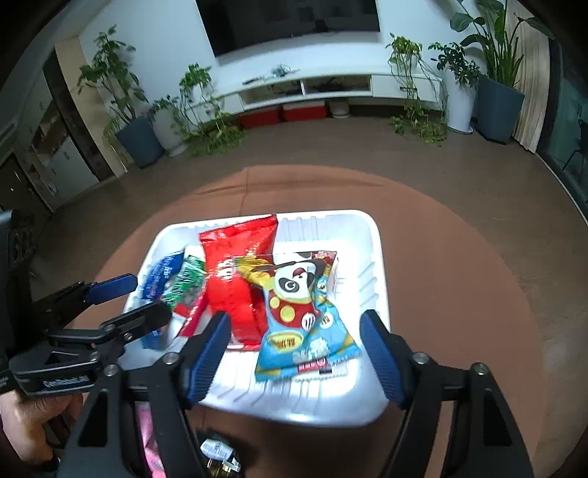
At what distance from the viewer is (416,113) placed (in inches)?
48.40

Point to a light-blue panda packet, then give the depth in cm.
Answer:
(297, 316), 15.2 cm

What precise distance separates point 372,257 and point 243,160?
1.441 meters

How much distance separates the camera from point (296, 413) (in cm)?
12.9

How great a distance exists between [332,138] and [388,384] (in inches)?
61.71

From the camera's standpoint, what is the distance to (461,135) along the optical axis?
1.226m

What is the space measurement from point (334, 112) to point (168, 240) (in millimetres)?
1763

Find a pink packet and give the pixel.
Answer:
(146, 434)

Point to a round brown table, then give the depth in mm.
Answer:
(459, 275), 193 mm

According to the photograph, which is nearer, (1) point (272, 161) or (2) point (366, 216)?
(2) point (366, 216)

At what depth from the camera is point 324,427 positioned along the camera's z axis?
0.140m

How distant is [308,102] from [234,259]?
1.799 metres

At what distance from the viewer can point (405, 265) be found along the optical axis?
0.215 metres

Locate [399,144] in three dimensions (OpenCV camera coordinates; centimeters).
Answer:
(66.9, -70.2, 121.5)

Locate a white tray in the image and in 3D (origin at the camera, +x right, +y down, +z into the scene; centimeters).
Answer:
(330,216), at (3.8, -4.0, 23.5)

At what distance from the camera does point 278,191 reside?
1.044ft

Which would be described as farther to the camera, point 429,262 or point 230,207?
point 230,207

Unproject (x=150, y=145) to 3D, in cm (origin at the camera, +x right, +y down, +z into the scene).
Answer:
(-145.0, -109.5, 172.9)

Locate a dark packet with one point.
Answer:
[218,452]

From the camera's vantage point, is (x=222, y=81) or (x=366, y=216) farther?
(x=222, y=81)

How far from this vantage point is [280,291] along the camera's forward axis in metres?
0.155

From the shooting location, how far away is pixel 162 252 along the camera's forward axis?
10.61 inches
